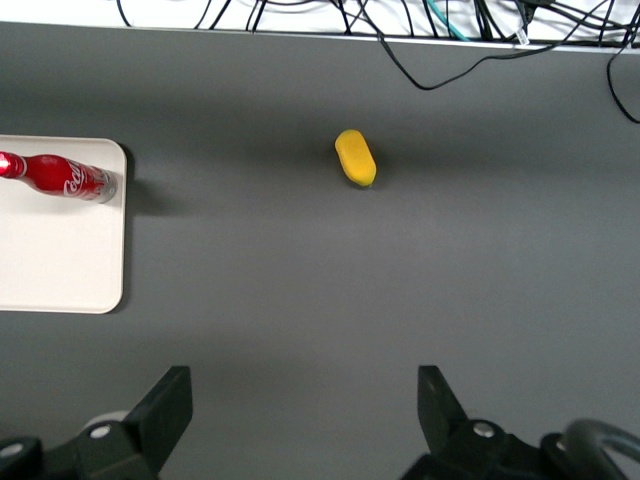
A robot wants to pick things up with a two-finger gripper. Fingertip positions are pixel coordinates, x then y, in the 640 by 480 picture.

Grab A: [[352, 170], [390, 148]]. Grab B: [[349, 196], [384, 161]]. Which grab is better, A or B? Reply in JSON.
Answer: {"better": "B", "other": "finger_hits_object"}

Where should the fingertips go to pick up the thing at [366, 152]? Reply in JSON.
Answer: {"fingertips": [[335, 169], [373, 153]]}

